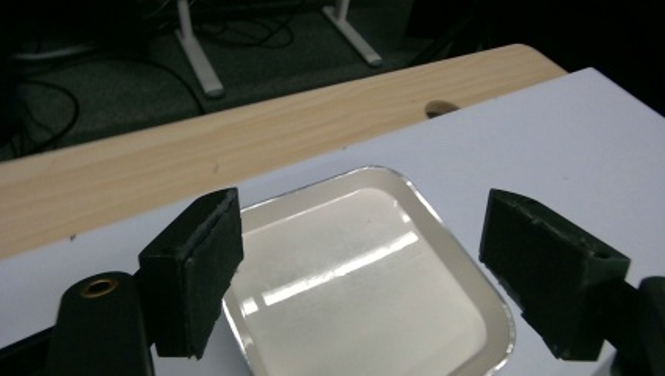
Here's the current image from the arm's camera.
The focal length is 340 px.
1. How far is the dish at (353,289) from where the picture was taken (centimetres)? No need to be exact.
22 centimetres
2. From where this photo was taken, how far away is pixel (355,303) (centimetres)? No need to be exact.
22 centimetres
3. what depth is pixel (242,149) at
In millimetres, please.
295 millimetres
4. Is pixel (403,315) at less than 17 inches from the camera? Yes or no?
yes
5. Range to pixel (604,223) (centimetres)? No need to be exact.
29 centimetres
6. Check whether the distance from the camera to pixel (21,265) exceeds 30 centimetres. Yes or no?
no
